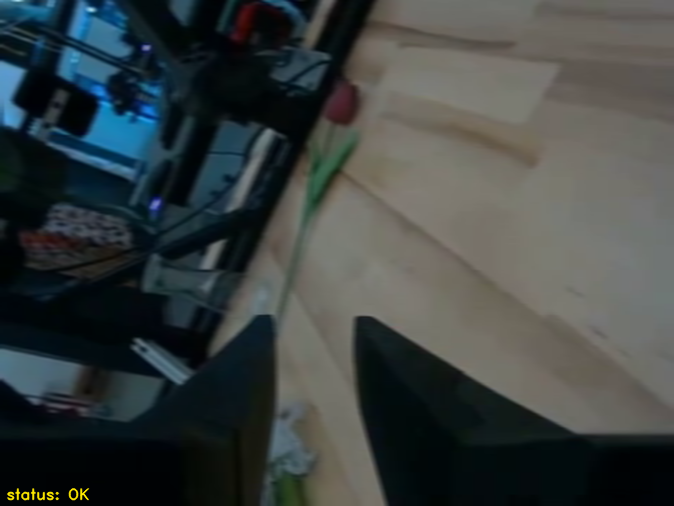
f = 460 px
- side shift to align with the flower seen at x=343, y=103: right 0.063 m
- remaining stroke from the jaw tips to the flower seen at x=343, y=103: 0.429 m
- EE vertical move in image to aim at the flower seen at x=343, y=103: up
